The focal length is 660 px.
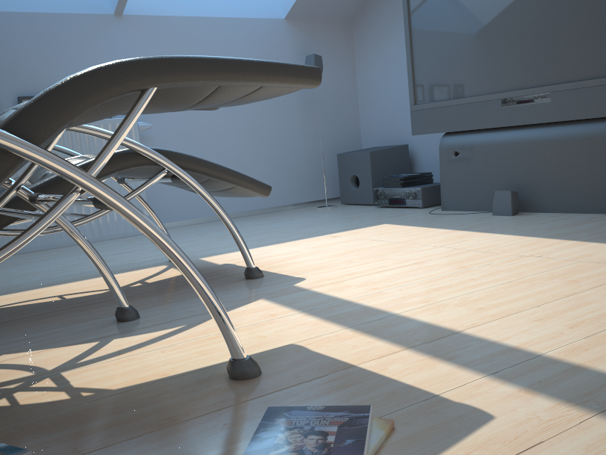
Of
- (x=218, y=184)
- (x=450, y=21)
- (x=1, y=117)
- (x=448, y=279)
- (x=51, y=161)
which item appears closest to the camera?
(x=51, y=161)

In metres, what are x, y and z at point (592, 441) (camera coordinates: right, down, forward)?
(0.45, 0.33, 1.04)

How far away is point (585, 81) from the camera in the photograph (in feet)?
11.5

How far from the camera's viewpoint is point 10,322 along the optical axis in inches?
87.0

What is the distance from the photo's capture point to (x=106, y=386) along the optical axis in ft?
4.86

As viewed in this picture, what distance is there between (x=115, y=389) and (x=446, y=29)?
3.36 meters

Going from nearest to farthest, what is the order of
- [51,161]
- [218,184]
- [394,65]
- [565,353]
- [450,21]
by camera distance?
[51,161] < [565,353] < [218,184] < [450,21] < [394,65]

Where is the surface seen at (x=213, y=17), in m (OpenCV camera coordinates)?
(-0.67, -1.55, 4.87)

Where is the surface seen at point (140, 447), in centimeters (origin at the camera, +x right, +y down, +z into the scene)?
(-28, 39, 115)

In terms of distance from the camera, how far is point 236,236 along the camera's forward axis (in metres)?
2.55

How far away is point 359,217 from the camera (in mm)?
4324

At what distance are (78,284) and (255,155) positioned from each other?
2522 millimetres

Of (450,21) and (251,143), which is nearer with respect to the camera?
(450,21)

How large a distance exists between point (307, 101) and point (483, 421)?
446cm

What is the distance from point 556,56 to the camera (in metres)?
3.61

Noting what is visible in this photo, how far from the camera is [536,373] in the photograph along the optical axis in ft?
4.42

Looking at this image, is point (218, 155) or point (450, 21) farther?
point (218, 155)

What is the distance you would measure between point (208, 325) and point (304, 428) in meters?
0.88

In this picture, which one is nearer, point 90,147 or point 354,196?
point 90,147

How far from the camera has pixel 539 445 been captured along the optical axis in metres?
1.04

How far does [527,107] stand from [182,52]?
7.93ft

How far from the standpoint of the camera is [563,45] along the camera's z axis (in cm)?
357

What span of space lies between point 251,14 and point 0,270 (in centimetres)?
276
